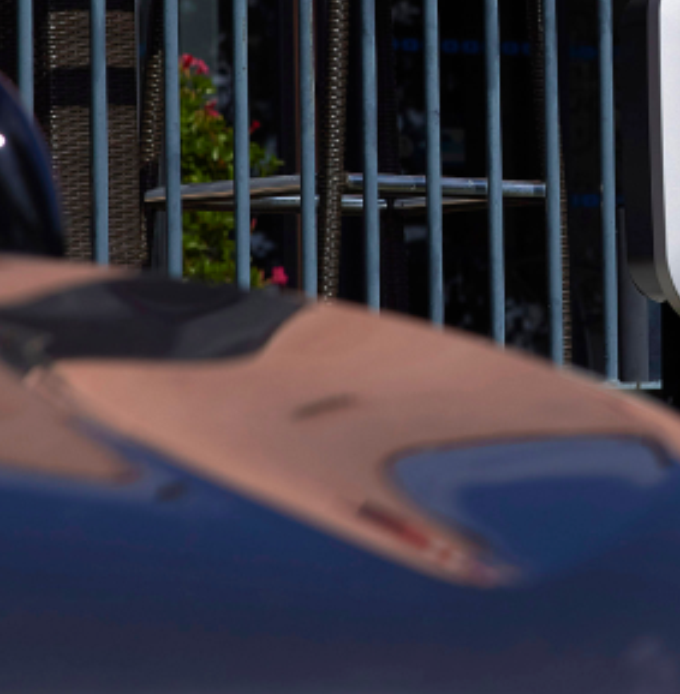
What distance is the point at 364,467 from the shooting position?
2.41m

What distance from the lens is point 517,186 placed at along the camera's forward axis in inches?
332

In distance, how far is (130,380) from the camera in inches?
100

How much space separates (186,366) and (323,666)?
630mm

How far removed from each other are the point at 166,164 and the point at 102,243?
1.01 ft

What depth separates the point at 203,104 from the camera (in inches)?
596

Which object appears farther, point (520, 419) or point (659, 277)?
point (659, 277)

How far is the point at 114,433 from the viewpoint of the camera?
2.36 m

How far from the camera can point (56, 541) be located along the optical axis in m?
2.13

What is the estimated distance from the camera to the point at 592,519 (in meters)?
2.36

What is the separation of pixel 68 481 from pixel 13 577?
0.16 meters

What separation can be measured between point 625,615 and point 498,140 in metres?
5.88

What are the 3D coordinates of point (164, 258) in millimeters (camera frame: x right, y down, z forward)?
(-326, -166, 8298)

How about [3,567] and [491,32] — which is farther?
[491,32]

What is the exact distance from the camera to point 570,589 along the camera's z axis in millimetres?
2212

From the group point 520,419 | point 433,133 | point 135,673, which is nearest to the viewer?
point 135,673

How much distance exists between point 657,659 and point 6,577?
328 millimetres

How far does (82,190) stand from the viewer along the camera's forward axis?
7.80m

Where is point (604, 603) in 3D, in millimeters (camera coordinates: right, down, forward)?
(131, 128, 2210)

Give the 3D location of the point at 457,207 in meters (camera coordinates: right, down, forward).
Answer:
(0.24, -0.28, 9.03)

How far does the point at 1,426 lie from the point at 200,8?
53.5 feet

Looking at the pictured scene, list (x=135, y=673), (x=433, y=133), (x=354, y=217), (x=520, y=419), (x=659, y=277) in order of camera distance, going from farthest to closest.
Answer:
(x=354, y=217) > (x=433, y=133) > (x=659, y=277) > (x=520, y=419) > (x=135, y=673)

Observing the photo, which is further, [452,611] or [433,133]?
[433,133]
